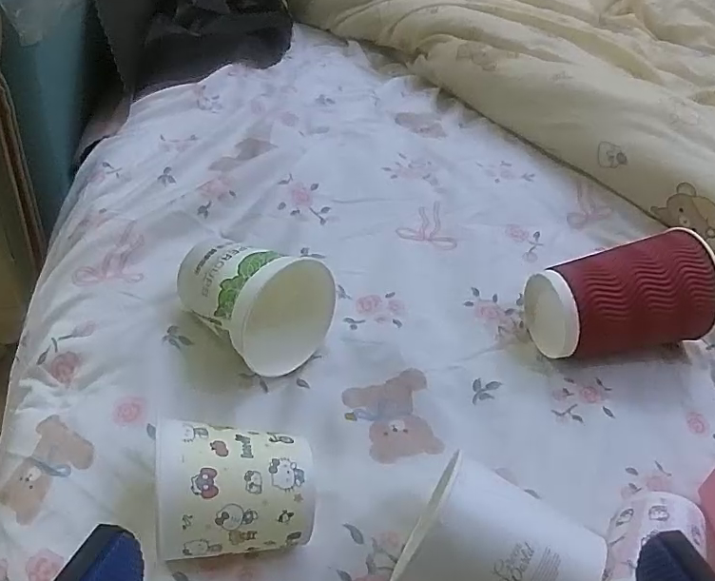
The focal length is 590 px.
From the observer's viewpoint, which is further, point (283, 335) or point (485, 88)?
point (485, 88)

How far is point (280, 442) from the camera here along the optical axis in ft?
0.85

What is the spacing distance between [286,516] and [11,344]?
904 mm

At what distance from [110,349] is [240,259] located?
0.10m

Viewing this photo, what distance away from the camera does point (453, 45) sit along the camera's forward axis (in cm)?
65.6

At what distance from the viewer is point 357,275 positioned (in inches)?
16.57

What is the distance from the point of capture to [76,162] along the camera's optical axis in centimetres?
48.0

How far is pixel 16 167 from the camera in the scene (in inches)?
16.02

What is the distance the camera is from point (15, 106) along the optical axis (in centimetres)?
37.8

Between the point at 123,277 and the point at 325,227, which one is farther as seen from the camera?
the point at 325,227

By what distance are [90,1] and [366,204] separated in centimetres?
33.8

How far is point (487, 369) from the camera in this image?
36.9cm

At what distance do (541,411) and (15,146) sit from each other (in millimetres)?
430

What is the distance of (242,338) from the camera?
1.051 ft

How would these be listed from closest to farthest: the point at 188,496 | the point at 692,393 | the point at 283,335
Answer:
the point at 188,496, the point at 283,335, the point at 692,393

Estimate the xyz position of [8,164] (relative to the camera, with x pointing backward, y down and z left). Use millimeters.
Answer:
(-399, -107, 276)

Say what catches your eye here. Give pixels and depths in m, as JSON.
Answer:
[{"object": "white green-print cup", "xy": [504, 560], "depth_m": 0.215}, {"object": "cartoon cup", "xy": [233, 489], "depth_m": 0.234}]

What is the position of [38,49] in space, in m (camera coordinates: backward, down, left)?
(-0.383, -0.195, 0.248)
